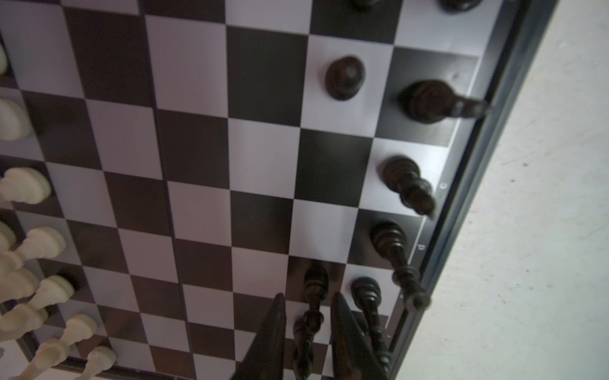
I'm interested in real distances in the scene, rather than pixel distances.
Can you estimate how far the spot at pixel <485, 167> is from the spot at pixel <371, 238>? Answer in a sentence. In the real scene, the spot at pixel <371, 238> and the spot at pixel <485, 167> are separated by 0.049 m, point to point.
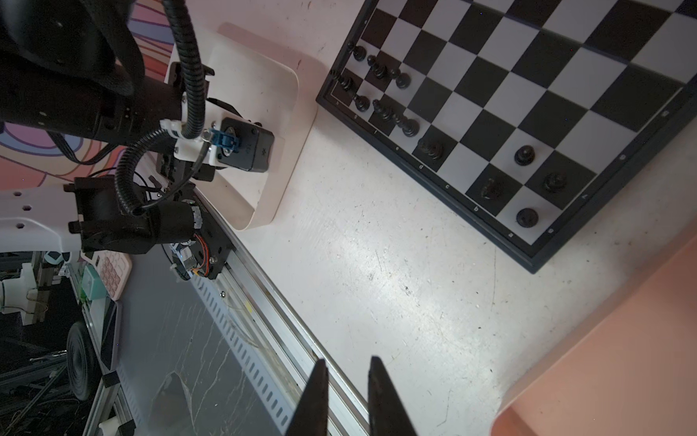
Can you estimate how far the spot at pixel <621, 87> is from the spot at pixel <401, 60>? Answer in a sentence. In the real scene, the spot at pixel <401, 60> and the spot at pixel <621, 87> are separated by 0.151 m, point to point.
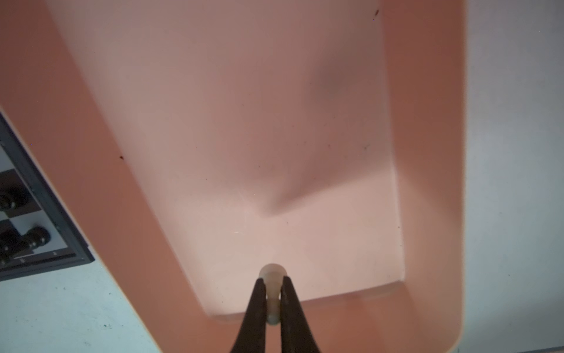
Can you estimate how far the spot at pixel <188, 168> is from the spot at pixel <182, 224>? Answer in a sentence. In the real scene, the spot at pixel <182, 224> and the spot at pixel <188, 168> are separated by 0.042 m, point to point.
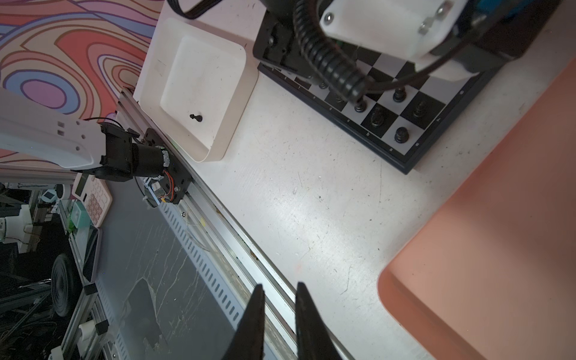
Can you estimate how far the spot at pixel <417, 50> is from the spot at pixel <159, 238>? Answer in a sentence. In the real scene, the spot at pixel <159, 238> and the spot at pixel <417, 50> are separated by 0.518 m, point to point.
